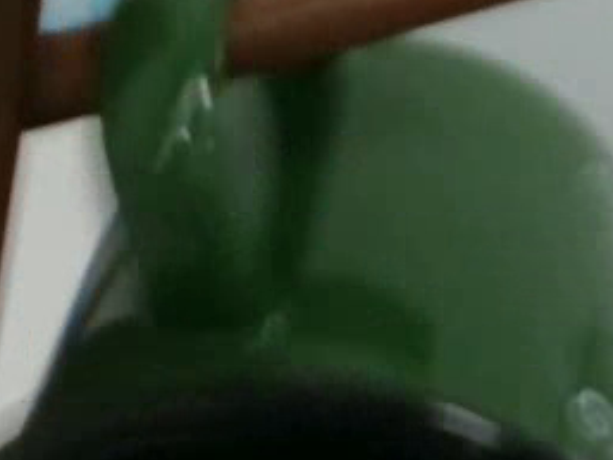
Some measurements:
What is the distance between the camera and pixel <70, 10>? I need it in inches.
34.0
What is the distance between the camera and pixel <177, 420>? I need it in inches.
5.2
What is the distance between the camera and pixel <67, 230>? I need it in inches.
21.7
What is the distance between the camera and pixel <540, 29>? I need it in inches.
41.2
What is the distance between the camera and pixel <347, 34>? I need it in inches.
6.3
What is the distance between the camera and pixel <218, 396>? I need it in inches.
5.2
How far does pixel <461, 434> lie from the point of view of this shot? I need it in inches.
5.2
